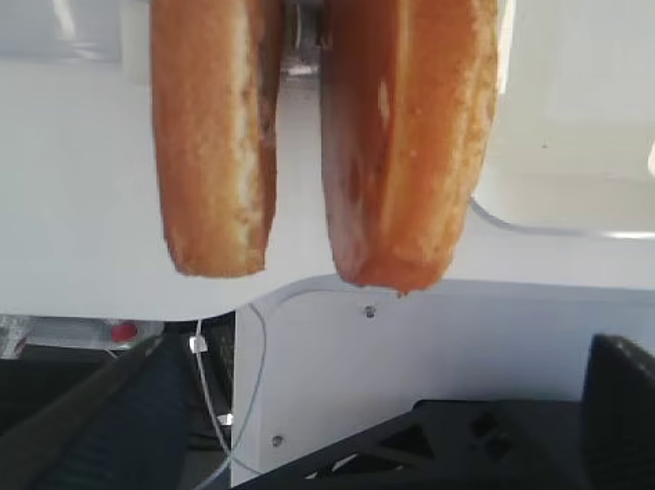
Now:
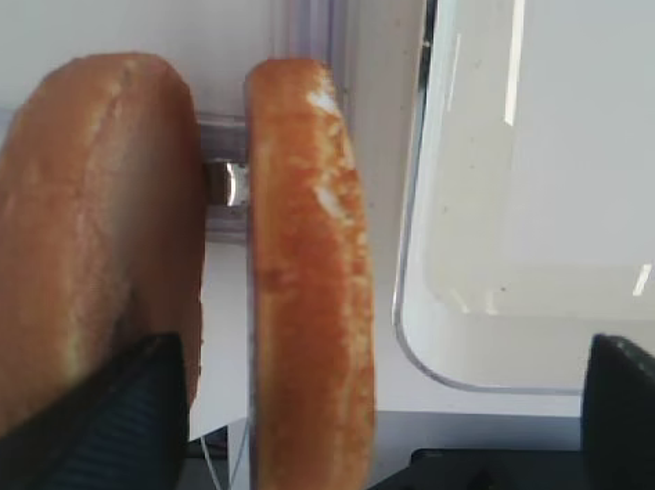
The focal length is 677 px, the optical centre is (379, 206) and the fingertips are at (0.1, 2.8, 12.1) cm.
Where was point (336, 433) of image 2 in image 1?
[462, 115]
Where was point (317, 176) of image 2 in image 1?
out of view
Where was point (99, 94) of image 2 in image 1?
out of view
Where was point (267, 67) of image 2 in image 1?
out of view
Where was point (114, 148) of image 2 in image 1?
out of view
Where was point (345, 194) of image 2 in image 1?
out of view
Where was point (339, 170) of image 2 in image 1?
out of view
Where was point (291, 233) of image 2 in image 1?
out of view
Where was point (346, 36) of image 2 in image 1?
out of view
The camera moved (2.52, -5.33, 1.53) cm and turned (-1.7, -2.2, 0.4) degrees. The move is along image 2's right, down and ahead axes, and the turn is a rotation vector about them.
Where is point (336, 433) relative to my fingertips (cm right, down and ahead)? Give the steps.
In image 1: (462, 115)
Lens distortion: small
Without the rotation = (462, 115) rotated by (1.7, 2.2, -0.4) degrees = (488, 93)
Parallax in y = 93 − 433 = -340 px
Pixels from centre = 93 − 206 = -113 px
Depth = (focal length × move down − pixels from centre × move ahead) ÷ parallax = (677 × (-5.33) − (-113) × 1.53) ÷ (-340) = (-3608.41 − (-172.89)) ÷ (-340) = -3435.52 ÷ (-340) = 10.1 cm
Right of the camera = (x − centre x) × depth ÷ focal length = (336 − 379) × 10.1 ÷ 677 = -0.6 cm
Down from the camera = (y − centre y) × depth ÷ focal length = (433 − 206) × 10.1 ÷ 677 = 3.4 cm
Offset = (right, down, depth) − fingertips = (-0.6, 3.4, 10.1) − (0.1, 2.8, 12.1) = (-0.7, 0.6, -2.0) cm
Between the fingers? yes
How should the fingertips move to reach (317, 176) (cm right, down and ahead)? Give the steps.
In image 1: out of view, so can't triangulate
Depth ≈ 10.6 cm
Right of the camera = (x − centre x) × depth ÷ focal length = (317 − 379) × 10.6 ÷ 677 = -1.0 cm
Down from the camera = (y − centre y) × depth ÷ focal length = (176 − 206) × 10.6 ÷ 677 = -0.5 cm
Offset = (right, down, depth) − fingertips = (-1.0, -0.5, 10.6) − (0.1, 2.8, 12.1) = (-1.1, -3.3, -1.5) cm
Between the fingers? no
